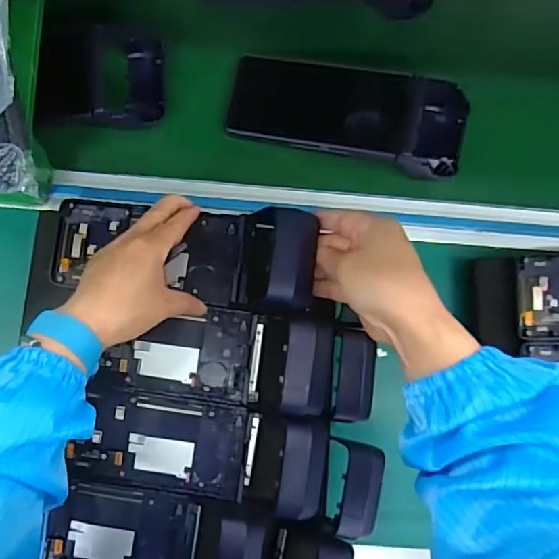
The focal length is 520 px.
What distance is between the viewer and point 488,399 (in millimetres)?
317

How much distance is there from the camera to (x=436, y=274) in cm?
55.5

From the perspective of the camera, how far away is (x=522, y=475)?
0.294 m

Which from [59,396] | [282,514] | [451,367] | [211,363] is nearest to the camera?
[59,396]

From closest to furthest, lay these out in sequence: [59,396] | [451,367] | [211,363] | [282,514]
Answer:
[59,396], [451,367], [282,514], [211,363]

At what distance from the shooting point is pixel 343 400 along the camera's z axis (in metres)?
0.448

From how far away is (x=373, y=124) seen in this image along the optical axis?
67.1 centimetres

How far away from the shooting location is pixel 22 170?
35.6 centimetres

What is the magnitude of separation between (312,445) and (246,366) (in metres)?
0.086

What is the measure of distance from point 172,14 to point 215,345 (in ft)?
1.085

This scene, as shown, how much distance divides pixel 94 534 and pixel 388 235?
0.340 meters

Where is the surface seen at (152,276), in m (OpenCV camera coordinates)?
(-0.097, -0.002, 0.375)

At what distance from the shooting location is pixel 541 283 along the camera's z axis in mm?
534

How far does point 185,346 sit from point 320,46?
351 mm

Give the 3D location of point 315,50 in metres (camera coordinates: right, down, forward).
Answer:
(0.029, -0.234, 0.581)

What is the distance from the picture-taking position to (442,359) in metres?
0.336

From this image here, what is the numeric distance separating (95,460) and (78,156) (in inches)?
12.22

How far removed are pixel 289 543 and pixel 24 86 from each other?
44.8cm

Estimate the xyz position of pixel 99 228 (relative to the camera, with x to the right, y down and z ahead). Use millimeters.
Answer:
(-162, -44, 444)

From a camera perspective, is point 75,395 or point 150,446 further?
point 150,446

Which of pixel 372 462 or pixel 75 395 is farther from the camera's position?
pixel 372 462

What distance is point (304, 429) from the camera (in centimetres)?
41.0
